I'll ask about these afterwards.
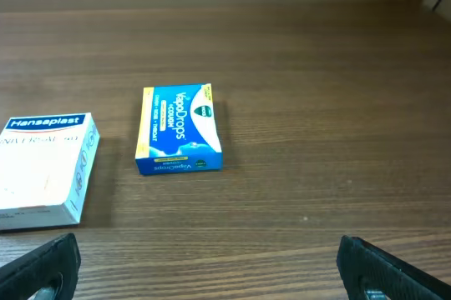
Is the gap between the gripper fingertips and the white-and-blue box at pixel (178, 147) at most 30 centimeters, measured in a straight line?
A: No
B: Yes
B
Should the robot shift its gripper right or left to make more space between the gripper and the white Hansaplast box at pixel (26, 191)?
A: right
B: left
A
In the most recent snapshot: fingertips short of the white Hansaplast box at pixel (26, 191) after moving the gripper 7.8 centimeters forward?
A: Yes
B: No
A
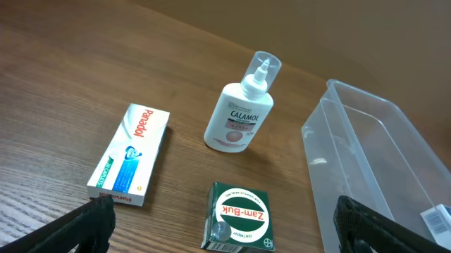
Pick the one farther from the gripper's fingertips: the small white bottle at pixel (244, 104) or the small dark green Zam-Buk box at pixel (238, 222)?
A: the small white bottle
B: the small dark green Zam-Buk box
A
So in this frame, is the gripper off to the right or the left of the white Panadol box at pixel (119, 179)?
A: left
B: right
B
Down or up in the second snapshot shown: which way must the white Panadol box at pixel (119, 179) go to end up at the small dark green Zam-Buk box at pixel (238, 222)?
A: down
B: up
A
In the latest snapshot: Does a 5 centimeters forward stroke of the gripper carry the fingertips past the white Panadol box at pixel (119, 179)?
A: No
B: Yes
A
